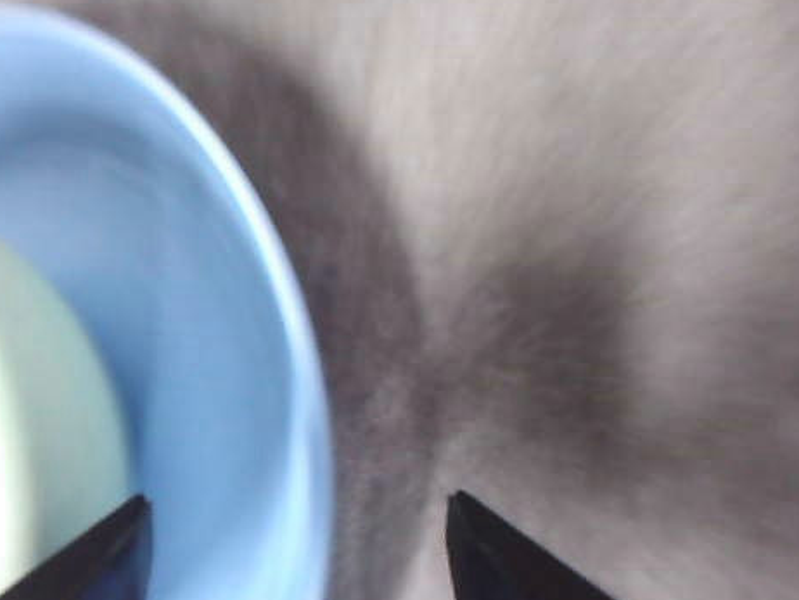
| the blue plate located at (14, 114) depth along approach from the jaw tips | 0.09 metres |
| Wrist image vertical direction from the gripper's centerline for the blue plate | up |
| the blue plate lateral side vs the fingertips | left |
